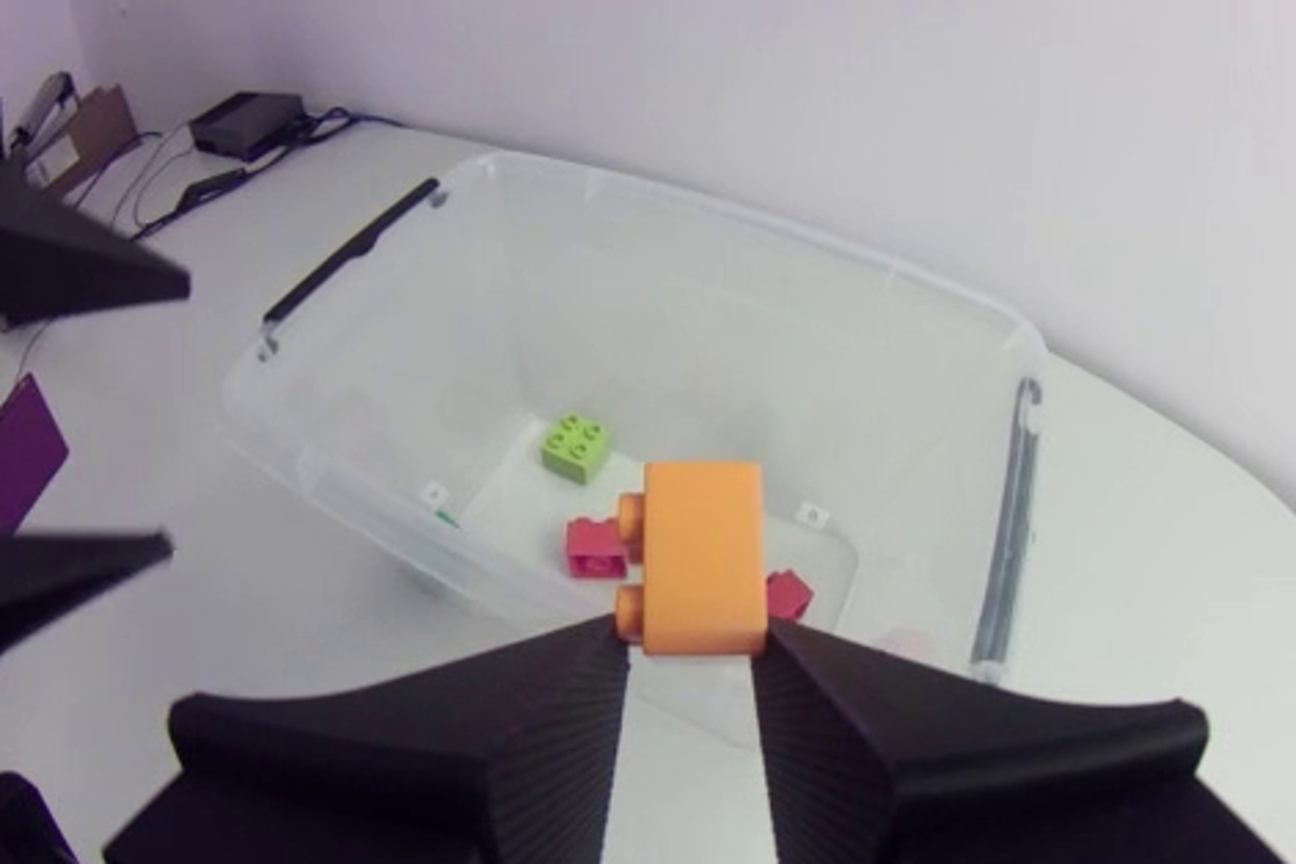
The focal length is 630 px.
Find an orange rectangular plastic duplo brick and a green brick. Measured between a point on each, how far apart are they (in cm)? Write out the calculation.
Orange rectangular plastic duplo brick: at (697, 609), depth: about 9.7 cm
Green brick: at (573, 449), depth: about 36.0 cm
Difference across the image: about 7.9 cm
Depth difference = 36.0 - 9.7 = 26.3 cm
Straight-line distance = sqrt(difference across the image^2 + depth difference^2) = sqrt(7.9^2 + 26.3^2) = 27.5 cm
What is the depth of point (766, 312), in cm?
27.4
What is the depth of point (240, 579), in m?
0.32
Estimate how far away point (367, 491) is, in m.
0.17
